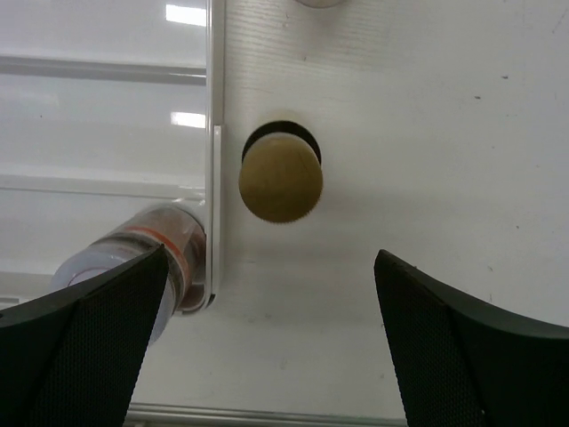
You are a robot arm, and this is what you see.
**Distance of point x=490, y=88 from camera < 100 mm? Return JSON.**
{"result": false}

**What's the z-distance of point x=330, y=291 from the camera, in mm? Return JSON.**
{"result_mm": 293}

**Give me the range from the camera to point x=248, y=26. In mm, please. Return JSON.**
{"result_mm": 232}

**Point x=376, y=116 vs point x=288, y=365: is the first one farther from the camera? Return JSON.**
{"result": false}

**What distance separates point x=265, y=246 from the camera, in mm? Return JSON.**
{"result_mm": 280}

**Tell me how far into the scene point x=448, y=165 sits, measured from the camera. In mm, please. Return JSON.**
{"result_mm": 261}

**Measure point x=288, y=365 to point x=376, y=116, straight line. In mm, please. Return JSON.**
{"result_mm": 226}

